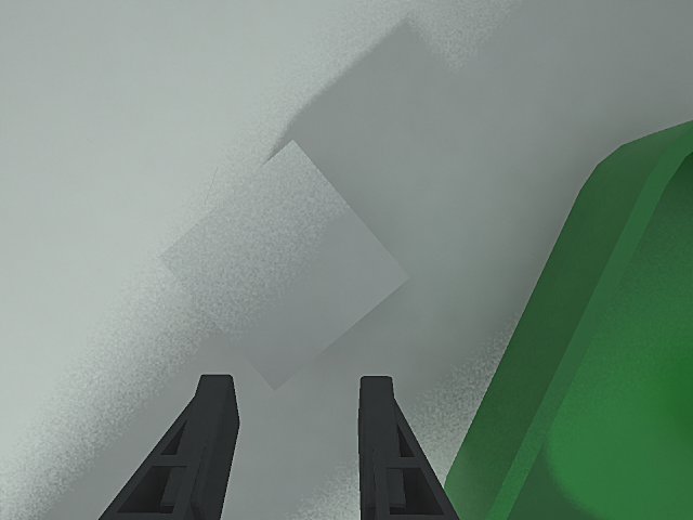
Operator: Is the point at (501,338) more than 10 cm from where the picture was taken?
A. Yes
B. No
Robot: A
Operator: What distance is there between the point at (501,338) and the point at (501,83)?
A. 4.8 cm
B. 7.3 cm
C. 11.1 cm
D. 3.1 cm
Robot: C
Operator: Estimate depth: the point at (319,423).
A. 81.4 cm
B. 155.7 cm
C. 42.5 cm
D. 22.2 cm
Robot: D
Operator: Distance of the point at (501,83) from the lens?
A. 21.3 cm
B. 35.4 cm
Robot: A
Operator: Where along the depth axis is the point at (247,28), counting from the camera?
A. 10.4 cm
B. 21.3 cm
Robot: B
Operator: For this image, determine the depth of the point at (628,306).
A. 12.5 cm
B. 62.4 cm
C. 36.5 cm
D. 21.4 cm
Robot: D
Operator: What is the distance between the point at (628,306) and the point at (247,28), measured point to point?
A. 6.6 cm
B. 3.8 cm
C. 11.7 cm
D. 20.5 cm
Robot: D
